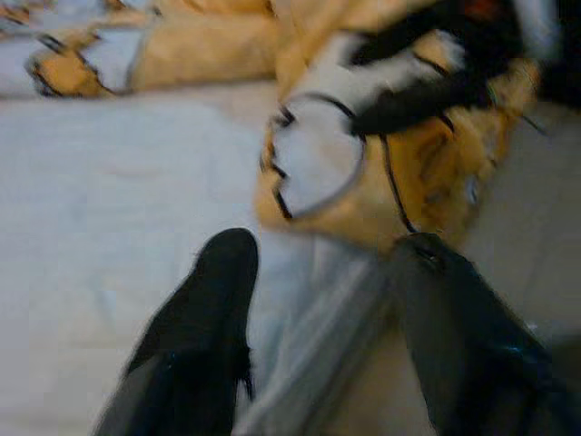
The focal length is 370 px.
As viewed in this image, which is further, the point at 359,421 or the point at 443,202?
the point at 359,421

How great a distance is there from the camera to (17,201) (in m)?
0.343

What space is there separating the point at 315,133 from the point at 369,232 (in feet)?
0.335

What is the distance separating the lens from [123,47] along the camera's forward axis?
0.431 metres

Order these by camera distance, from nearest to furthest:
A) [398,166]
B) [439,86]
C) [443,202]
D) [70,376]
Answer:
[439,86]
[70,376]
[398,166]
[443,202]

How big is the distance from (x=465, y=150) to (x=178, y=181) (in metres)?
0.295

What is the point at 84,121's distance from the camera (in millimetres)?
410

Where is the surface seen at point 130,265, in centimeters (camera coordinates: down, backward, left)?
(3.4, -29.7, 13.1)

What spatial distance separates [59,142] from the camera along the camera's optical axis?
0.391 metres

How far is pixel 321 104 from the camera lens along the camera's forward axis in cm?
33.0

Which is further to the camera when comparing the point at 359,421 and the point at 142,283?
the point at 359,421

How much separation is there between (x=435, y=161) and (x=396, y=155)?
0.056 meters

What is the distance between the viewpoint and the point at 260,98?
1.331 ft

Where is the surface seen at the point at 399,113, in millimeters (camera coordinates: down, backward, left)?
(-62, -205, -60)

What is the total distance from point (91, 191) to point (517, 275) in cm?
91.8

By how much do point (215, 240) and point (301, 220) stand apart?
218mm

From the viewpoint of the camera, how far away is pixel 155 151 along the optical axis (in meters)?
0.372

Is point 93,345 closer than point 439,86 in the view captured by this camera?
No

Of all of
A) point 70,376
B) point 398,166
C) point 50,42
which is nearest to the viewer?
point 70,376

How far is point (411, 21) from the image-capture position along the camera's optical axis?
0.788 ft

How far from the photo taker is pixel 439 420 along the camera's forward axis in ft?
0.237

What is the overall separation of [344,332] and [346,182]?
201mm

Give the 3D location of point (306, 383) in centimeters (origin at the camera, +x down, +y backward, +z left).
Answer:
(16.6, -38.4, -1.5)
